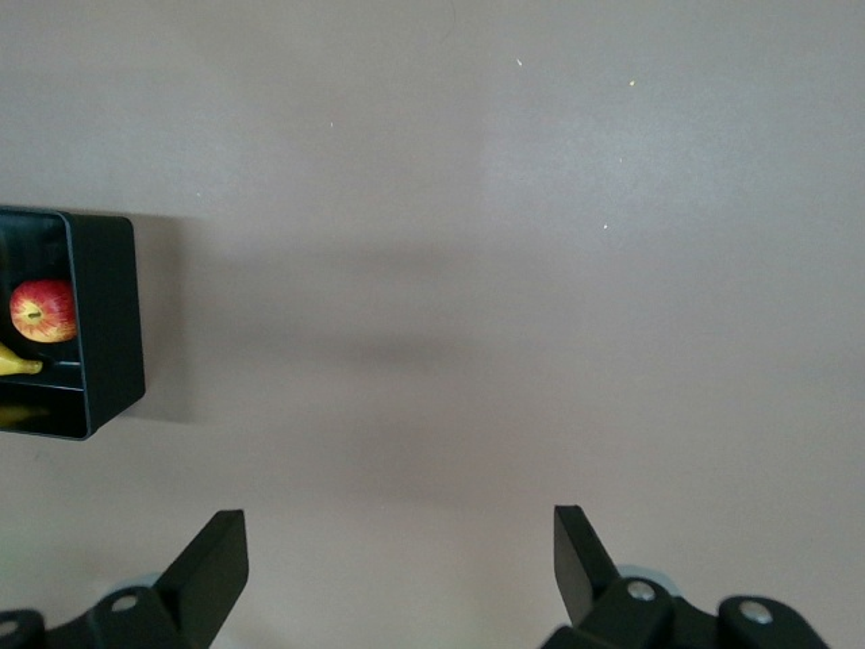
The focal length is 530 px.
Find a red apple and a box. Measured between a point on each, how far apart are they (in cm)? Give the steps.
Red apple: at (43, 303), depth: about 56.4 cm
Box: at (88, 381), depth: about 53.8 cm
Offset across the image: about 10.6 cm
Depth offset = 56.4 - 53.8 = 2.6 cm
Distance = sqrt(offset across the image^2 + depth offset^2) = sqrt(10.6^2 + 2.6^2) = 10.9 cm
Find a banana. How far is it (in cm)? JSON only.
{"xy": [10, 364], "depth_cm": 62.8}
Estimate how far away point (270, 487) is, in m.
0.653
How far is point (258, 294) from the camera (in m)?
0.596
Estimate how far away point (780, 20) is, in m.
0.464
